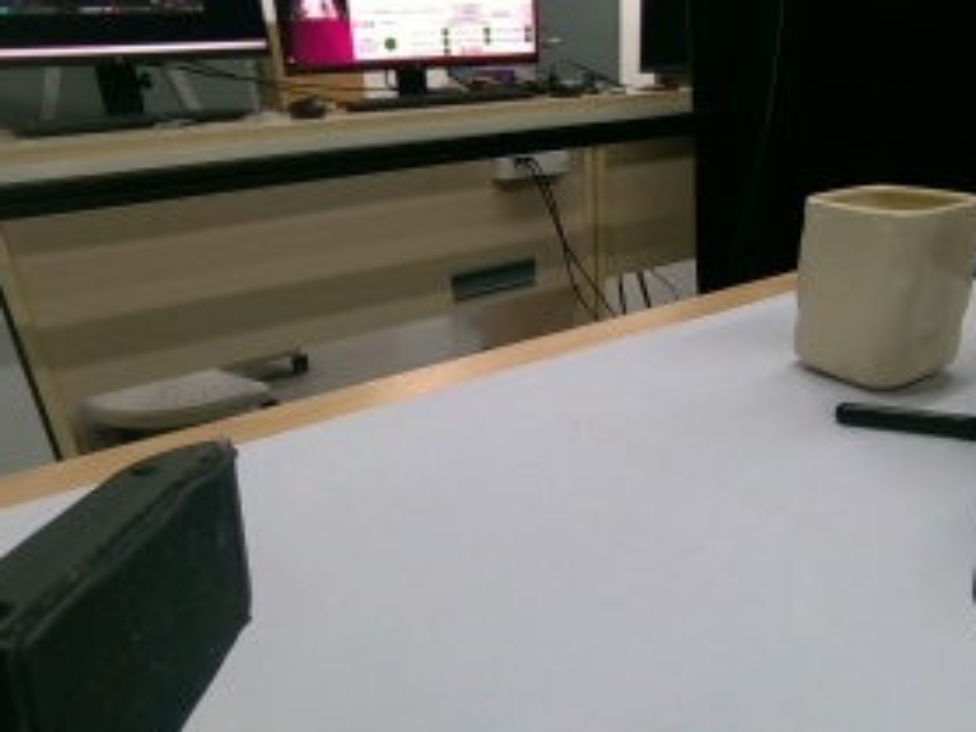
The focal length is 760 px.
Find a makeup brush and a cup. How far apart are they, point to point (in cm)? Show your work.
Makeup brush: pixel (865, 411), depth ≈ 41.6 cm
Cup: pixel (890, 236), depth ≈ 41.6 cm
Offset across the image ≈ 9.7 cm
Depth offset = 41.6 - 41.6 = 0.0 cm
Total distance = √(offset across the image² + depth offset²) = √(9.7² + 0.0²) = 9.7 cm
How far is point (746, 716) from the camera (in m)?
0.240
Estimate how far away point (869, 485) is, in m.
0.363
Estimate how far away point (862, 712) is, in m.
0.238
